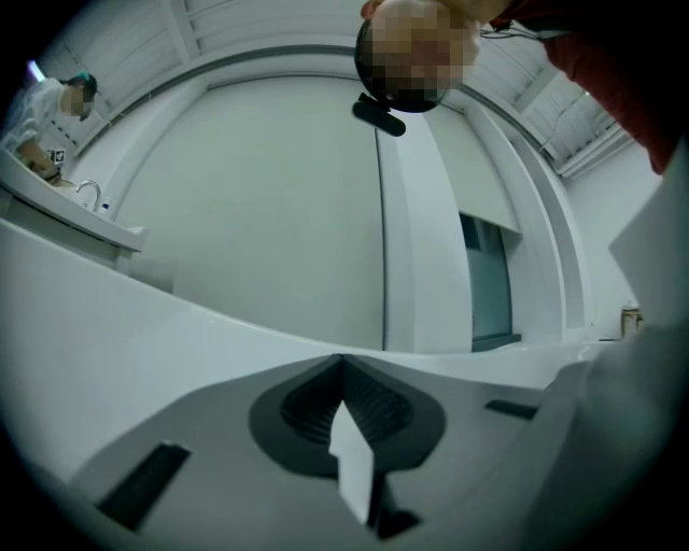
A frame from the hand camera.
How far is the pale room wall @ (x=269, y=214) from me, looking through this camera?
about 54.0 centimeters
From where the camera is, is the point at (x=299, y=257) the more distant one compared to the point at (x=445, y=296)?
yes
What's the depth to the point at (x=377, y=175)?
about 65.6 centimeters
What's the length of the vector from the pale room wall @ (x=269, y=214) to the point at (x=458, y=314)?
about 69.9 centimeters
